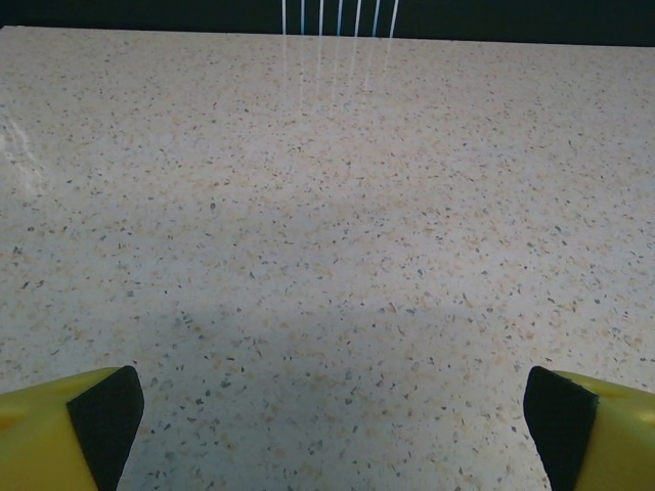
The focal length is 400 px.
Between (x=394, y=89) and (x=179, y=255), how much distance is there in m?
0.234

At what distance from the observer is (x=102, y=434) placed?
8.0 cm

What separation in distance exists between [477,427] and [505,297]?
0.072 metres

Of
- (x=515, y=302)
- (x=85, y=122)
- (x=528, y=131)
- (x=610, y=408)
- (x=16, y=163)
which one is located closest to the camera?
(x=610, y=408)

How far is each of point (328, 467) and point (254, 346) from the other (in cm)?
6.0

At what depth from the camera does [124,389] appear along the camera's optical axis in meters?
0.088

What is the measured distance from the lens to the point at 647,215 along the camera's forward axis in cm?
25.8

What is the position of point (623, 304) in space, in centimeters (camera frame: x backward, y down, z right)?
(-21.1, 3.2, 15.9)

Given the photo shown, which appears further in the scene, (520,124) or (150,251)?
(520,124)

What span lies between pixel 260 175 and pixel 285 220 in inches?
1.71

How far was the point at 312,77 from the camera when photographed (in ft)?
1.137

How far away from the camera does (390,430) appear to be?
16.3 centimetres

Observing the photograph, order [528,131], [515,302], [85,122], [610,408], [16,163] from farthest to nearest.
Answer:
[528,131] → [85,122] → [16,163] → [515,302] → [610,408]

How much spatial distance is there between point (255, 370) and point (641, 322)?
0.197 m

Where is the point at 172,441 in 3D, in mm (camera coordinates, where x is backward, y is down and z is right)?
(-155, 77, -61)

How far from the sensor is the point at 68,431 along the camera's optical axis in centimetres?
7.0

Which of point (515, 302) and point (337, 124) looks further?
point (337, 124)

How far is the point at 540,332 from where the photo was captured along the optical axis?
19.6cm

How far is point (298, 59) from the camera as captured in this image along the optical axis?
366 mm

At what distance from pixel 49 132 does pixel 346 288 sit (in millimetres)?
238

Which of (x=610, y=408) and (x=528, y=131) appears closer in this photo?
(x=610, y=408)

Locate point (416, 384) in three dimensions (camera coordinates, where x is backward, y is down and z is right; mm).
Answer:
(-176, 62, 39)

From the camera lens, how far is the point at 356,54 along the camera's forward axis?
379 millimetres
